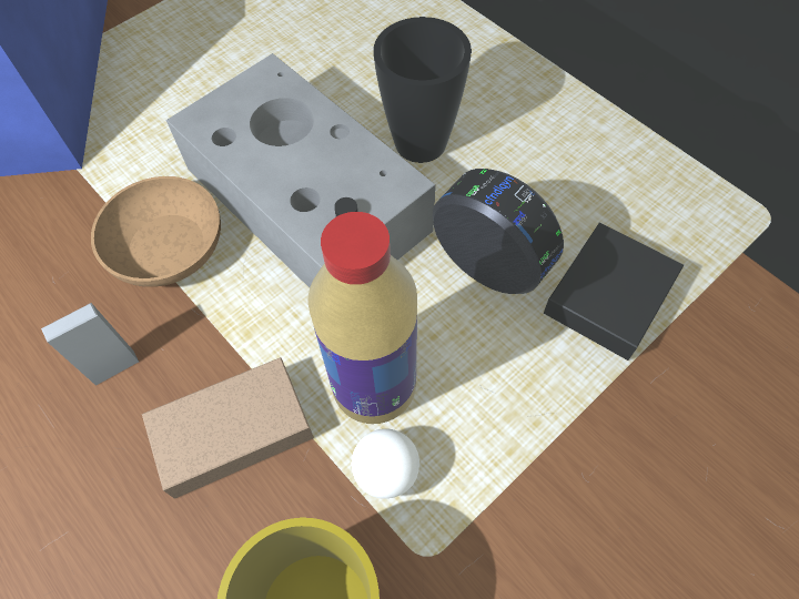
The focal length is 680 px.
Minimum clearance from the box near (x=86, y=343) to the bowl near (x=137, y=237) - 3.8 cm
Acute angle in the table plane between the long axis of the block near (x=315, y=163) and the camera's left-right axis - 47 degrees
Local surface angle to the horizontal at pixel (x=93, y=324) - 89 degrees
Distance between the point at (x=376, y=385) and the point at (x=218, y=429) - 10.6 cm
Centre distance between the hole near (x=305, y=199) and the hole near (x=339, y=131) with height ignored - 6.2 cm
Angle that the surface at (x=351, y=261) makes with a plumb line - 90 degrees
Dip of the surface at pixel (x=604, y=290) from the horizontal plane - 0 degrees
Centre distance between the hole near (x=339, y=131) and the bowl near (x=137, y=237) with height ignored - 14.1 cm
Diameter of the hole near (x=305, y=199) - 2.0 cm
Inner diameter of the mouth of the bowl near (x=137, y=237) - 8.4 cm
